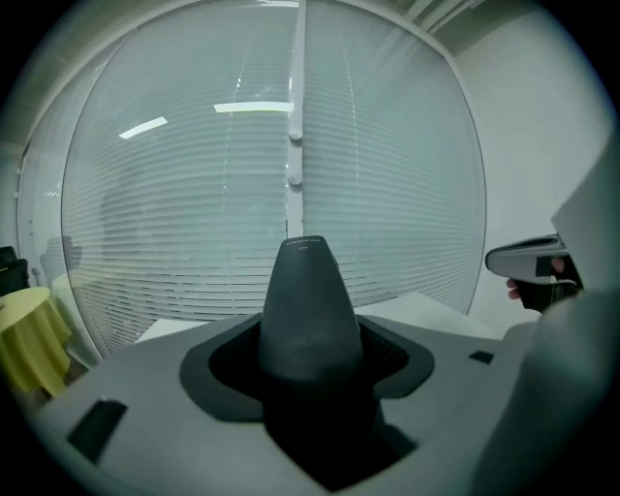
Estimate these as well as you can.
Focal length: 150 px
Please report the distance between the lens and pixel (193, 171).
25 centimetres
How far away from the viewer does pixel (313, 132) sit?
29 centimetres
What's the range from the camera to pixel (378, 127)?
32 centimetres
What's the depth of pixel (256, 141) in this frame?
27 centimetres
